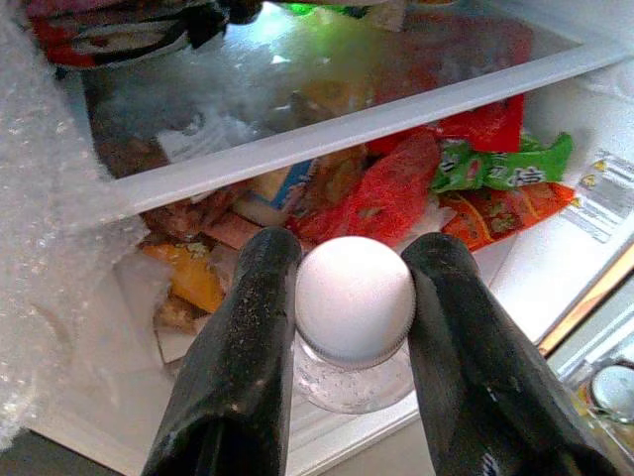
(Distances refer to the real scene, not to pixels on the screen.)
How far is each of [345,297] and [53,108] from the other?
0.668 feet

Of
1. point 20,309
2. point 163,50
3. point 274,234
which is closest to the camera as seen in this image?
point 274,234

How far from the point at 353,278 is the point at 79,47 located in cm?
41.5

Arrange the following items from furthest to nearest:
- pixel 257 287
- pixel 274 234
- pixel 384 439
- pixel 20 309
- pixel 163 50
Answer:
1. pixel 384 439
2. pixel 163 50
3. pixel 20 309
4. pixel 274 234
5. pixel 257 287

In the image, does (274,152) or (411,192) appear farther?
(411,192)

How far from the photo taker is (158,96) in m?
0.398

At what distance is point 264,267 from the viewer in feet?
0.267

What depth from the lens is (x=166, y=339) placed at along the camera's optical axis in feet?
1.459

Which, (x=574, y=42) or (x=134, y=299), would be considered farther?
(x=574, y=42)

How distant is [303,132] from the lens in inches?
13.21

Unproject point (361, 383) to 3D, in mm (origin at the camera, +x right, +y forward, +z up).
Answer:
(10, 102, -37)

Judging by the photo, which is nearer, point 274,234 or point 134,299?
point 274,234

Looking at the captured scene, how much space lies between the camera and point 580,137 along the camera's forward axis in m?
0.499

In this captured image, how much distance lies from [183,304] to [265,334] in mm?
415

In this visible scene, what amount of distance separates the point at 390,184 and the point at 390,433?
0.477 meters

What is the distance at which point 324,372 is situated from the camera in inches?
3.93

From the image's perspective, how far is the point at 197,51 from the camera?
0.443 metres

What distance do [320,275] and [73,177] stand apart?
20.5 centimetres

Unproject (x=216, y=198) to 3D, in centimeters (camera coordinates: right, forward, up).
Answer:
(-11.0, 42.4, 4.0)

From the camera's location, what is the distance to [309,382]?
10.1 centimetres

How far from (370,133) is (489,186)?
0.790ft

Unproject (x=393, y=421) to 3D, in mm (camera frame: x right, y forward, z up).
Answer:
(120, 669, -309)

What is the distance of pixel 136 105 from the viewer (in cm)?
38.5
